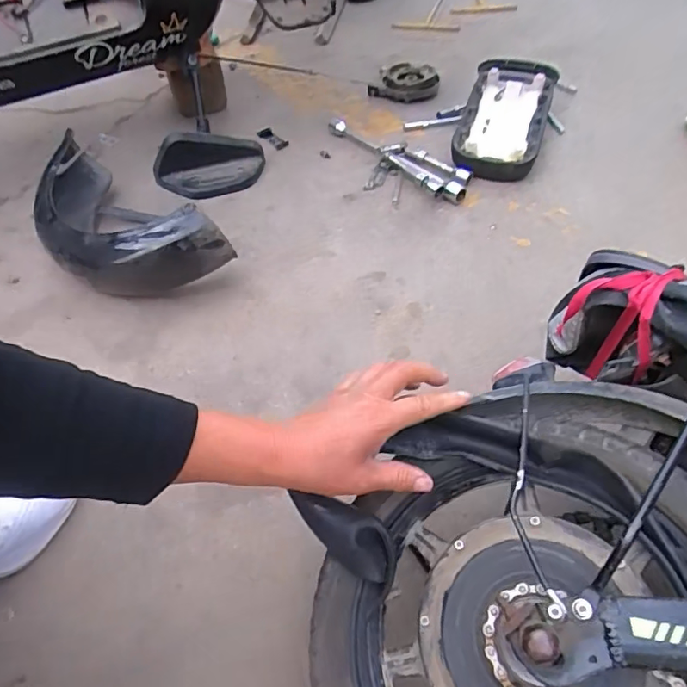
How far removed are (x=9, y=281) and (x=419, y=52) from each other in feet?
3.593

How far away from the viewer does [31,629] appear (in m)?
0.515

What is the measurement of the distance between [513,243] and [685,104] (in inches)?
20.33

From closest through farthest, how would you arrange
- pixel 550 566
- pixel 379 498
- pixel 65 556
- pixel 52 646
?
pixel 550 566 → pixel 379 498 → pixel 52 646 → pixel 65 556

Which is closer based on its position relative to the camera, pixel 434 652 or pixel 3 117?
pixel 434 652

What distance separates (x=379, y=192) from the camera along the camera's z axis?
93.0cm

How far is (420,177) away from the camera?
917 mm

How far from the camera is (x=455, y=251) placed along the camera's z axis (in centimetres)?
83.4

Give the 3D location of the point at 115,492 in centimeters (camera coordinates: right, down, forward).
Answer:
(-15.2, 9.9, 35.0)

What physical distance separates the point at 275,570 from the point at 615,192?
2.675 feet

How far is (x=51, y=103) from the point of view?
1.122m

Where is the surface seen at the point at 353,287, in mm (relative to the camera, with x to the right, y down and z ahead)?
(15, -83, 786)

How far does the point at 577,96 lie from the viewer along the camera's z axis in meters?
1.098

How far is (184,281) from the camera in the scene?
75.8 cm

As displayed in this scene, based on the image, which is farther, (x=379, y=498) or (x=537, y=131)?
(x=537, y=131)

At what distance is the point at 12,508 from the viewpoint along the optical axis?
52.3cm

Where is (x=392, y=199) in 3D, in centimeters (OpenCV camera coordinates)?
(8.4, -25.0, 90.9)

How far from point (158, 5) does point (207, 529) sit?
0.794m

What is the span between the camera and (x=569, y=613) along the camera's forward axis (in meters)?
0.330

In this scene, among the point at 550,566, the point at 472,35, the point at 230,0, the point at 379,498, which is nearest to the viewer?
the point at 550,566

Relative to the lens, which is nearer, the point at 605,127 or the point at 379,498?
the point at 379,498

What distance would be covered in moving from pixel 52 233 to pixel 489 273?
0.640m

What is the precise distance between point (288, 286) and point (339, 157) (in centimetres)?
35.2
